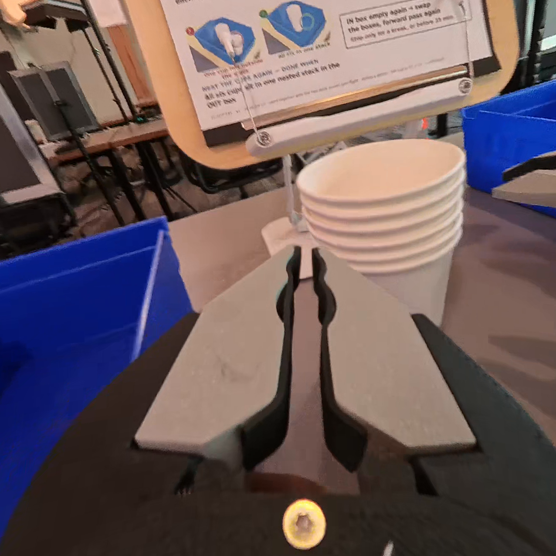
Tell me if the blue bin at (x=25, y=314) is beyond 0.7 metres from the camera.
No

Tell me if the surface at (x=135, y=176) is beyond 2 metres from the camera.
Yes

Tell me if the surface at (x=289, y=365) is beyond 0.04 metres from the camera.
Yes

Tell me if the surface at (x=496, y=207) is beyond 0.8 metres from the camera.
No

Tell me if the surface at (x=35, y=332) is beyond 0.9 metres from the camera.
No

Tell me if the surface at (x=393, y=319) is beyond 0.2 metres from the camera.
No

